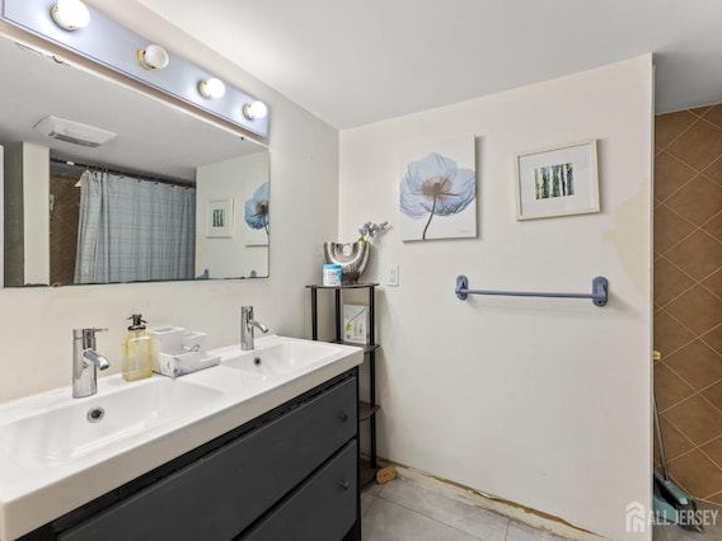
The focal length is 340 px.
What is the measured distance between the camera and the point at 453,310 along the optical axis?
1912 mm

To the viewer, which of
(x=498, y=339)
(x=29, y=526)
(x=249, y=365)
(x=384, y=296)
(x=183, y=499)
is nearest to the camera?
(x=29, y=526)

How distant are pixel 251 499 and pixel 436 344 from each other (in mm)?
1270

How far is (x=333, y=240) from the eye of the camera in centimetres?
224

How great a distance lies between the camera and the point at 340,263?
6.75ft

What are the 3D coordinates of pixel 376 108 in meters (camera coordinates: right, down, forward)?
(0.09, -0.93, 1.99)

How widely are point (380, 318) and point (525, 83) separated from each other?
1.46m

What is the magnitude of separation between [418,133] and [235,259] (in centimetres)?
127

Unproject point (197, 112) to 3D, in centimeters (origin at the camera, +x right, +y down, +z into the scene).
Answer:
(-69, -66, 143)

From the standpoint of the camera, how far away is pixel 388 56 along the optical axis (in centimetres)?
151

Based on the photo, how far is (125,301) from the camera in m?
1.18

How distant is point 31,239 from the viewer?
3.14 feet

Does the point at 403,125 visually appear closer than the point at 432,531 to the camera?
No

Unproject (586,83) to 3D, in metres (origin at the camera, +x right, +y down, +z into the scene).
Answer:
(1.04, -0.86, 1.61)

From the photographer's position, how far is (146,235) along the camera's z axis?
1244 millimetres

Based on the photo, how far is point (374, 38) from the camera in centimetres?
140

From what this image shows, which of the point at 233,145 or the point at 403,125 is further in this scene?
the point at 403,125

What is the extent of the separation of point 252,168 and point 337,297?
93 centimetres

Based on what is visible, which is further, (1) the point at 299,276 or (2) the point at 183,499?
(1) the point at 299,276

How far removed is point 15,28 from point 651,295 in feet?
7.86

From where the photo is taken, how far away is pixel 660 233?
1.97 m

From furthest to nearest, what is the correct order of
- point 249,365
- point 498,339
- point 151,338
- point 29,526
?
1. point 498,339
2. point 249,365
3. point 151,338
4. point 29,526

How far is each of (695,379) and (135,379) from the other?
8.77ft
